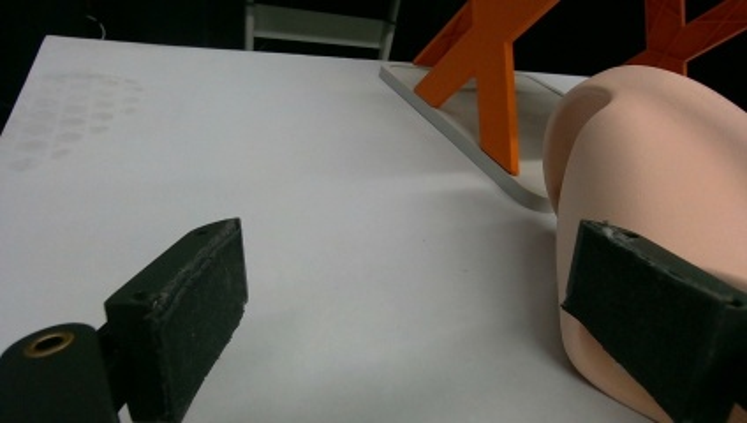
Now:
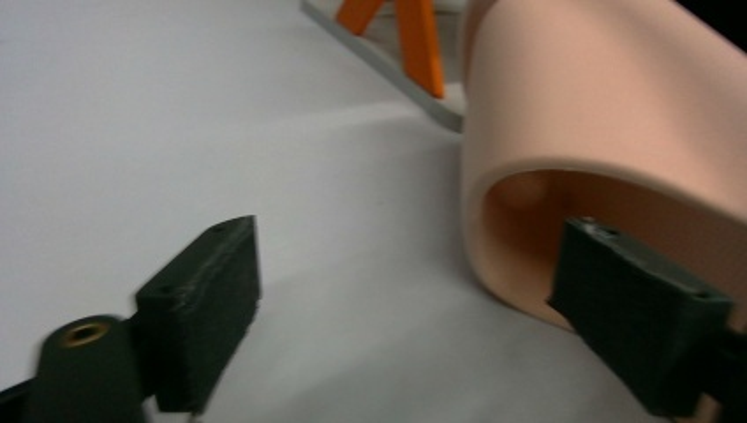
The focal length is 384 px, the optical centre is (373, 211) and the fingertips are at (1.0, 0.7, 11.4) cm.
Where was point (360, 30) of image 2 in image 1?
[438, 103]
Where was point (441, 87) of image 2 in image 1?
[517, 164]
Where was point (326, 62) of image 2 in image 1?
[406, 129]
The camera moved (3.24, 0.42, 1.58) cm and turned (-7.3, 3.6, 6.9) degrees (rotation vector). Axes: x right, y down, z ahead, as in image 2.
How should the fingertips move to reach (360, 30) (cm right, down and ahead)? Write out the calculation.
Same point in image 1: (438, 103)
Lens distortion: small
With the camera's turn undone = (438, 103) rotated by (7.3, -3.6, -6.9) degrees = (399, 43)
Disparity in x = 399 − 360 = 39 px
Pixels from centre = 399 − 373 = 26 px
Depth = (focal length × move right − pixels from centre × move ahead) ÷ disparity = (384 × 3.24 − 26 × 1.58) ÷ 39 = (1244.16 − 41.08) ÷ 39 = 1203.08 ÷ 39 = 30.8 cm
Right of the camera = (x − centre x) × depth ÷ focal length = (360 − 373) × 30.8 ÷ 384 = -1.0 cm
Down from the camera = (y − centre y) × depth ÷ focal length = (30 − 211) × 30.8 ÷ 384 = -14.5 cm
From the fingertips = (right, down, depth) − fingertips = (-1.0, -14.5, 30.8) − (1.0, 0.7, 11.4) = (-2.0, -15.2, 19.4) cm
If I closed now, would that point be between the fingertips? no
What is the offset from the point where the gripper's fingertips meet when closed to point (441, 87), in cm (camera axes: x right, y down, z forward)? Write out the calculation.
Same point in image 1: (517, 164)
Lens distortion: small
With the camera's turn undone = (517, 164) rotated by (7.3, -3.6, -6.9) degrees = (484, 99)
Disparity in x = 484 − 441 = 43 px
Pixels from centre = 484 − 373 = 111 px
Depth = (focal length × move right − pixels from centre × move ahead) ÷ disparity = (384 × 3.24 − 111 × 1.58) ÷ 43 = (1244.16 − 175.38) ÷ 43 = 1068.78 ÷ 43 = 24.9 cm
Right of the camera = (x − centre x) × depth ÷ focal length = (441 − 373) × 24.9 ÷ 384 = 4.4 cm
Down from the camera = (y − centre y) × depth ÷ focal length = (87 − 211) × 24.9 ÷ 384 = -8.0 cm
From the fingertips = (right, down, depth) − fingertips = (4.4, -8.0, 24.9) − (1.0, 0.7, 11.4) = (3.4, -8.7, 13.5) cm
If I closed now, would that point be between the fingertips? no
